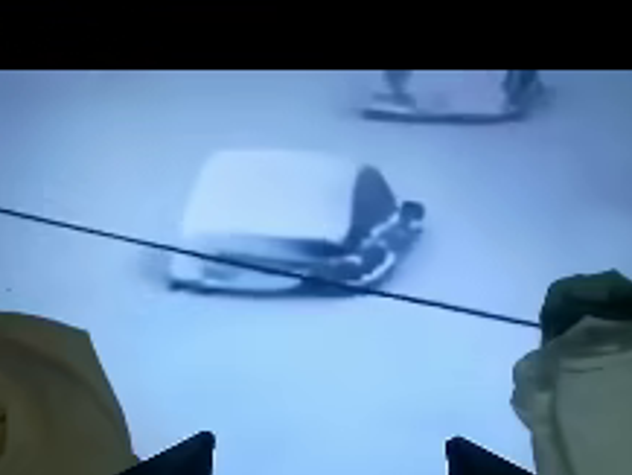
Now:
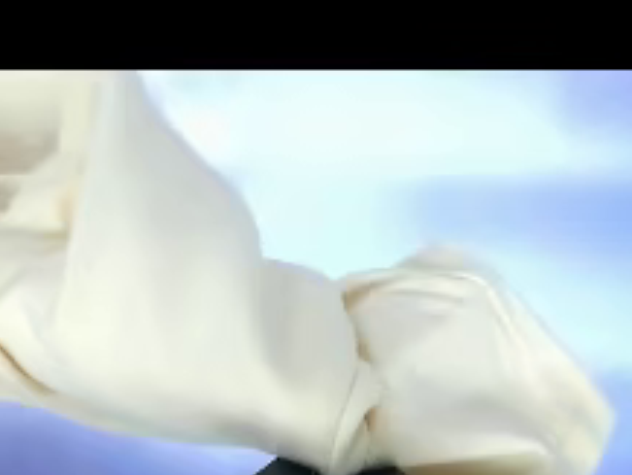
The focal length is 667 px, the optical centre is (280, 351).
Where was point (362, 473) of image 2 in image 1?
on the gripper
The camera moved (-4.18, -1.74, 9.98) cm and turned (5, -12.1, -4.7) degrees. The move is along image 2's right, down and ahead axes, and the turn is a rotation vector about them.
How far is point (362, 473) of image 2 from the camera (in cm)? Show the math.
Same point in image 1: it moves with the camera, so can't triangulate
Depth by eye: about 13.9 cm
